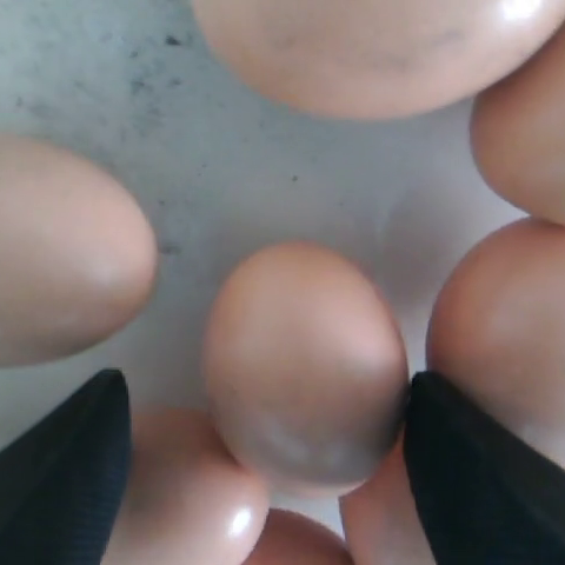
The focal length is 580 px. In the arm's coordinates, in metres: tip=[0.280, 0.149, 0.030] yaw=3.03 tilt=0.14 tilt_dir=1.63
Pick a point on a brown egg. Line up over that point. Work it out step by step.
Brown egg: pixel (544, 318)
Going straight down, the gripper lands at: (274, 412)
Gap right in the image ≈ 0.046 m
Gap up in the image ≈ 0.029 m
Image right, in the arm's axes = (cos(yaw), sin(yaw)) = (cos(3.03), sin(3.03)) = (-0.994, 0.111)
Image up, in the arm's axes = (-sin(yaw), cos(yaw)) = (-0.111, -0.994)
Move = gap right × image right + gap up × image up = 0.046 × (-0.994, 0.111) + 0.029 × (-0.111, -0.994) = (-0.049, -0.024) m
New position = tip + move = (0.280, 0.149) + (-0.049, -0.024) = (0.231, 0.125) m
Distance to move = √((-0.049)² + (-0.024)²) = 0.055 m
Already lined up (within 0.02 m)? 0.055 ≥ 0.02, so no
